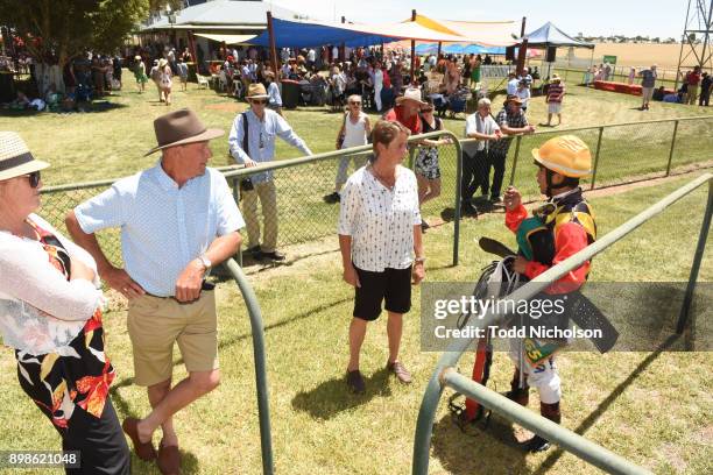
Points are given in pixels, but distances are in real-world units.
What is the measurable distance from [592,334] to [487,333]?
73 centimetres

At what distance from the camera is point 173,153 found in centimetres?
250

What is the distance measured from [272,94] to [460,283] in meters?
8.08

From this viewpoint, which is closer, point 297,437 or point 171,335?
point 171,335

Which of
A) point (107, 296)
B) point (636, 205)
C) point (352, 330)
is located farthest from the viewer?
point (636, 205)

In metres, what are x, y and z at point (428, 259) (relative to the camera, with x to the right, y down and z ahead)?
(0.85, 0.25, 6.18)

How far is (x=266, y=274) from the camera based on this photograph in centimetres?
581

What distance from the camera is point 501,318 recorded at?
1854 mm

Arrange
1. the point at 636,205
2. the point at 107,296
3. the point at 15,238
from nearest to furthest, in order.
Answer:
the point at 15,238, the point at 107,296, the point at 636,205

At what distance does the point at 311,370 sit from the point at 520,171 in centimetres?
773

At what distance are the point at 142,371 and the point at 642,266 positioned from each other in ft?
18.0

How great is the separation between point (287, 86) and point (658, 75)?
31248 mm

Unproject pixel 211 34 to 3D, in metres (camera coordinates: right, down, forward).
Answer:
(-8.41, -11.79, 30.36)

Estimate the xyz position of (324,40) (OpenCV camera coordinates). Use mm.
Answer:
(-1081, -6664, 17672)

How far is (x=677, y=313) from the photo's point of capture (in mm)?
5043

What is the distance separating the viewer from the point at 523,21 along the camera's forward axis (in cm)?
2034

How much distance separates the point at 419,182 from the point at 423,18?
1498 centimetres

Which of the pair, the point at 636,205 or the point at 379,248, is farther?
the point at 636,205

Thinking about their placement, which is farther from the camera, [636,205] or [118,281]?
[636,205]

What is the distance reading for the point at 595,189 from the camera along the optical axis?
9461 millimetres

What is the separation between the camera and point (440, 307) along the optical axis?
5.27m

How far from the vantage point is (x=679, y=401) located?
3807mm

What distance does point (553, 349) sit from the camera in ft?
9.88
